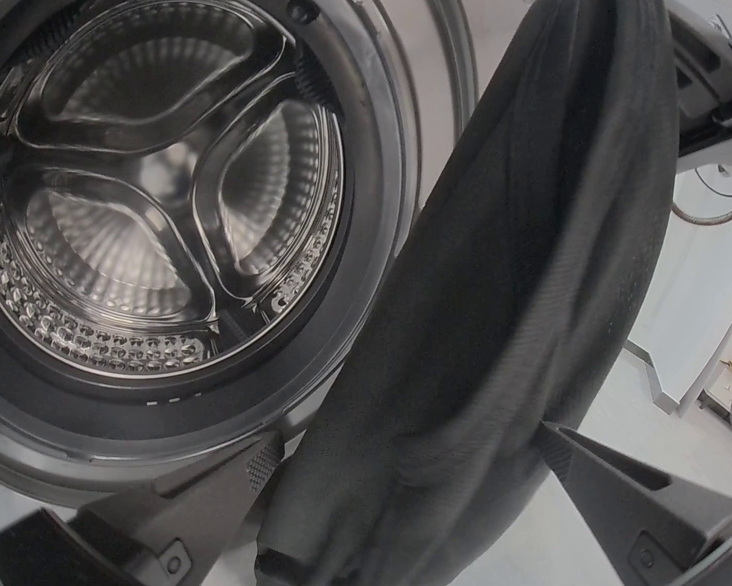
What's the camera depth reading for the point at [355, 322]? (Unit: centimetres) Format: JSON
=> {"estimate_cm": 22.1}
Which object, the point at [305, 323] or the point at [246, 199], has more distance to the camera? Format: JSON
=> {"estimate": "point at [246, 199]"}
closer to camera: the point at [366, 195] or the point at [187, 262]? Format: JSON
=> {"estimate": "point at [366, 195]"}
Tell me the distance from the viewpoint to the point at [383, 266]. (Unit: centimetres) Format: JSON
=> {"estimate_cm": 20.8}
